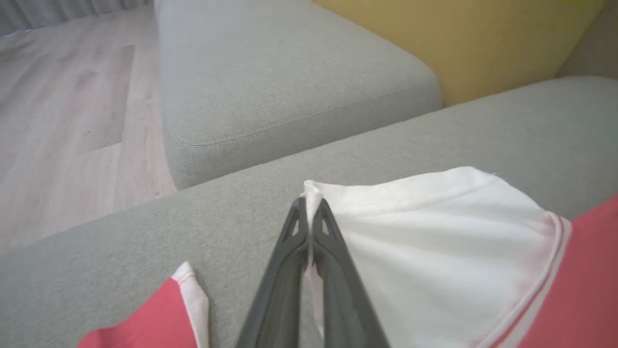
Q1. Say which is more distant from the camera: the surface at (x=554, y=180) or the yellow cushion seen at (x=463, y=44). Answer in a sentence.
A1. That's the yellow cushion seen at (x=463, y=44).

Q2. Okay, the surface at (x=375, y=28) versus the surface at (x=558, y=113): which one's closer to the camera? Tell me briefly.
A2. The surface at (x=558, y=113), it seems.

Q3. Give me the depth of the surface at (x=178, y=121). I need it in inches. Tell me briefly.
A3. 15.4 in.

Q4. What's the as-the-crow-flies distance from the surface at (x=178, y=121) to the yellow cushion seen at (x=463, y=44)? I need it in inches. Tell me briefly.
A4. Roughly 22.4 in in a straight line.

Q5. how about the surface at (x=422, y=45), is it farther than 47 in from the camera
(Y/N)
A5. N

